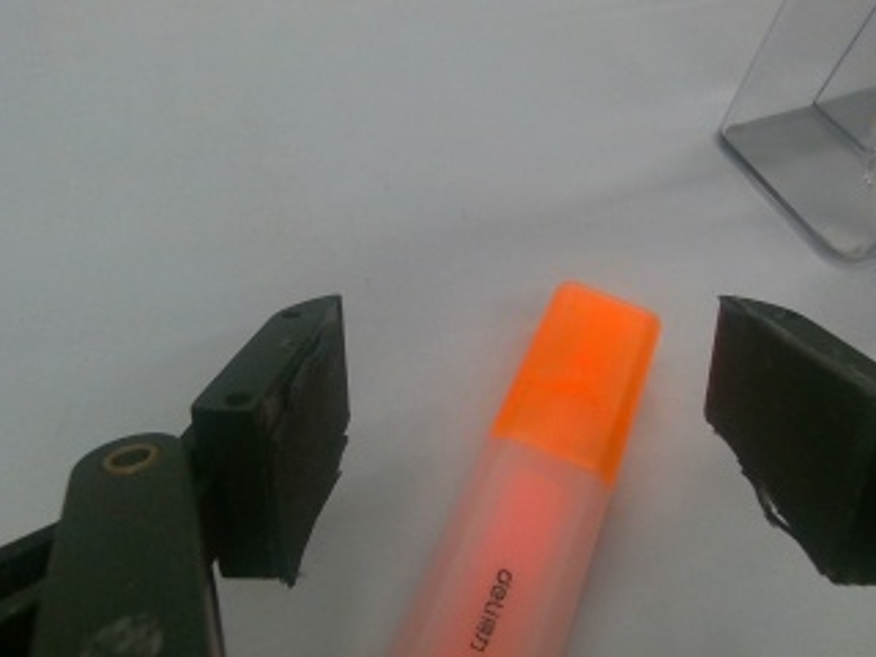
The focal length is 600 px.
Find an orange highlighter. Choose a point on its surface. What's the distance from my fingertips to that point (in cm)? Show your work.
Where the fingertips would meet: pixel (522, 362), depth ≈ 11.2 cm
Orange highlighter: pixel (502, 584), depth ≈ 9.3 cm
Ahead = object depth − fingertip depth = 9.3 − 11.2 = -1.9 cm
Right of the fingertips ≈ -0.5 cm
Down from the fingertips ≈ 3.4 cm
Total distance = √(ahead² + right² + down²) = √((-1.9)² + (-0.5)² + 3.4²) = 3.9 cm
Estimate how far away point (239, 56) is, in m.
0.188
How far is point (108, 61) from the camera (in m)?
0.181
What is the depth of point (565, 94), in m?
0.190
